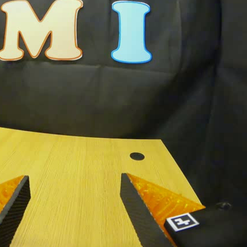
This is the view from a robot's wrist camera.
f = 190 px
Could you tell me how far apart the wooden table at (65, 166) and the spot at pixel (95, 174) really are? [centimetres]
10.0 centimeters
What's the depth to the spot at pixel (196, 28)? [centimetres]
68.4 centimeters
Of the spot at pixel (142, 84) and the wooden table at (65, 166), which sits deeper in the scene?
the spot at pixel (142, 84)
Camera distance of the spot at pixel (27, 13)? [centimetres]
55.6 centimeters
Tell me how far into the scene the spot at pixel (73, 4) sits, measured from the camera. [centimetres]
57.6 centimeters
